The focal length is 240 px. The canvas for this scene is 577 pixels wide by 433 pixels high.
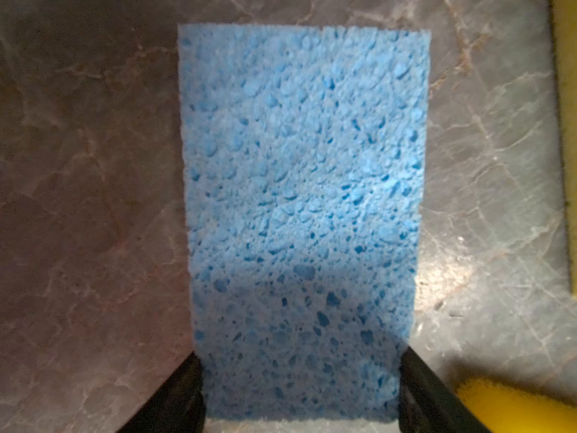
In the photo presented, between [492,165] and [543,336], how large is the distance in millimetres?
67

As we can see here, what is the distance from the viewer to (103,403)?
105 millimetres

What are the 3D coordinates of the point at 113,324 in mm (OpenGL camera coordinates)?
(-69, -40, -101)

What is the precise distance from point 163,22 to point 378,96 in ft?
0.255

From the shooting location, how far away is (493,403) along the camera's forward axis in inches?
3.32

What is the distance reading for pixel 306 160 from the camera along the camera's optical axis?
0.243 feet

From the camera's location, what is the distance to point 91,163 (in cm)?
9.4

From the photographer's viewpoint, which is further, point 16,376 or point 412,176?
point 16,376

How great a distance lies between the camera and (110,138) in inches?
3.64

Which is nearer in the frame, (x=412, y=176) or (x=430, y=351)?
(x=412, y=176)

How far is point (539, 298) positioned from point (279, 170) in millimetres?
110

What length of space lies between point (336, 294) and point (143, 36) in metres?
0.106

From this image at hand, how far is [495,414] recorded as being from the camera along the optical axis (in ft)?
0.267

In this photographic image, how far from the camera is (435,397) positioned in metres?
0.064

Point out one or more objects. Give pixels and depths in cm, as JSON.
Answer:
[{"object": "bench", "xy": [70, 188], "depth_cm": 9.6}]

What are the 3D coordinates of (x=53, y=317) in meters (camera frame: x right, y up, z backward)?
(-0.093, -0.038, -0.102)

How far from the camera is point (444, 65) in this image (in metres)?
0.082
